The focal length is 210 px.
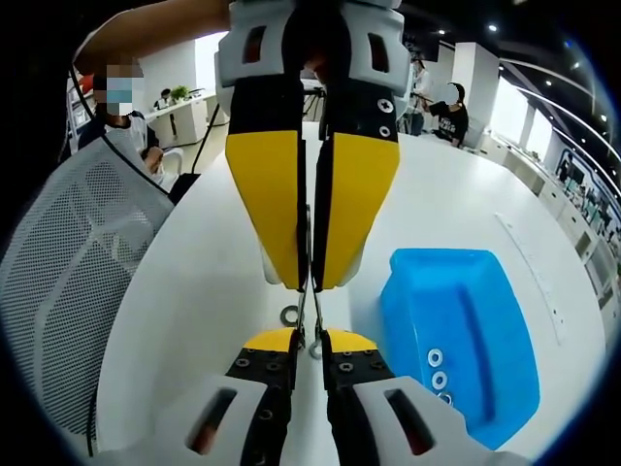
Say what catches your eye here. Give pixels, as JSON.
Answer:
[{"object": "tweezers", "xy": [318, 312]}]

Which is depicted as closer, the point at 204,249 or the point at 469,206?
the point at 204,249

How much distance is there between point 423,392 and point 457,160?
0.671 m

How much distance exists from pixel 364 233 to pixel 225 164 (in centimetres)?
37.1

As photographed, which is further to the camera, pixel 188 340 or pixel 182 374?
pixel 188 340

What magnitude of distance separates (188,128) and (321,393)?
3.482 m

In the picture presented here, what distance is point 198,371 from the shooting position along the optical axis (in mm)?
113

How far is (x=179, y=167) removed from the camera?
0.840 m

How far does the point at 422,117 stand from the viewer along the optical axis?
70.64 inches

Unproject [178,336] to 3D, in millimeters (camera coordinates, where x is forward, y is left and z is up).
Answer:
(130, 111, -82)

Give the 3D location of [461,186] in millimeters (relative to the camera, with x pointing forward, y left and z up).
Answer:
(351, -325, 111)

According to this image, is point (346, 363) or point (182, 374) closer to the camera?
point (346, 363)

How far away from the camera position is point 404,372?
0.330 feet

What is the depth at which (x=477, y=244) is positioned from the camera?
8.87 inches

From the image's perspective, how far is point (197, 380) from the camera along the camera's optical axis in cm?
10.7

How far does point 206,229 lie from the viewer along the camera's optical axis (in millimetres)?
222

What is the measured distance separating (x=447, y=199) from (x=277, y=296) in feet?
1.061

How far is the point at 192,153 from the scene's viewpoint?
2.295m
